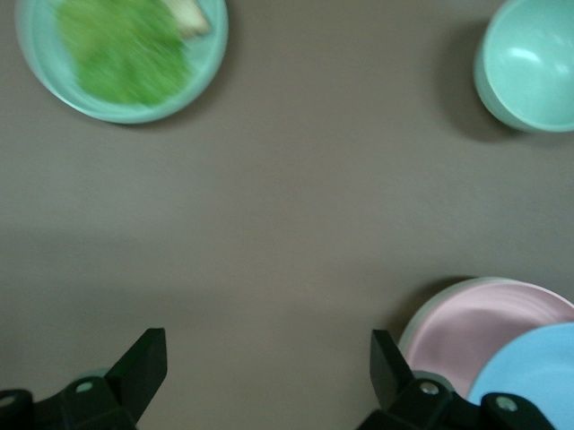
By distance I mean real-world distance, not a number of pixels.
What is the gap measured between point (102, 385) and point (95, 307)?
28.3 cm

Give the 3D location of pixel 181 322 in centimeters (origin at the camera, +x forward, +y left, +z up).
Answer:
(35.1, 11.0, -10.5)

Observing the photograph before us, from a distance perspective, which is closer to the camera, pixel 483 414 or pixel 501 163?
pixel 483 414

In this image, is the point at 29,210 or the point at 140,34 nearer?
the point at 140,34

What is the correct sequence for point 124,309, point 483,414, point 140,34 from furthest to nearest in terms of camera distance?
point 124,309 > point 140,34 > point 483,414

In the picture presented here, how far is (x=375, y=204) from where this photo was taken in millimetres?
358

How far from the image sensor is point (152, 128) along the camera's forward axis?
1.166ft

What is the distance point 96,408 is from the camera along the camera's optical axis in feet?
0.306

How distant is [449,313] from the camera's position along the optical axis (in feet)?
1.122

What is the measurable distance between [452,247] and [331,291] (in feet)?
0.438

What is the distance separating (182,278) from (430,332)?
0.253 metres

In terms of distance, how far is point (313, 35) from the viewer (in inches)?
14.19

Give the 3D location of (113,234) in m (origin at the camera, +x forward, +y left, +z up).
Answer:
(0.352, 0.180, -0.016)

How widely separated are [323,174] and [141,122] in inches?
7.42

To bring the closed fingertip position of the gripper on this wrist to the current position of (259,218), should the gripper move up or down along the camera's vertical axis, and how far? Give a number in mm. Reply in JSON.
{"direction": "up", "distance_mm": 63}

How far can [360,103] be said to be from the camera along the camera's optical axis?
36.0 cm

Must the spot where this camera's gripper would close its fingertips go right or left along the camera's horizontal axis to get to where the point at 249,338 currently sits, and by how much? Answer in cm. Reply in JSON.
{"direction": "left", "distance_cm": 3.0}

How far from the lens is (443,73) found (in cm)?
36.3

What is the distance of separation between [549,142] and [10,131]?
56.0 centimetres

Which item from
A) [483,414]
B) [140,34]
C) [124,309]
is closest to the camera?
[483,414]

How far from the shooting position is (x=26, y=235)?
35.0 cm

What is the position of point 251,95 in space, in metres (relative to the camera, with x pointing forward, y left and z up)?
(0.358, 0.039, 0.128)

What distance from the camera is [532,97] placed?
34.9cm

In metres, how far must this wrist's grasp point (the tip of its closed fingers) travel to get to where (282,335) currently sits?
0.197

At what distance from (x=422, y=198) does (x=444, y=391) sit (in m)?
0.282

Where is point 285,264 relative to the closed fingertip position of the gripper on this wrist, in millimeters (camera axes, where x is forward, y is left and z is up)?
(190, -6, 16)
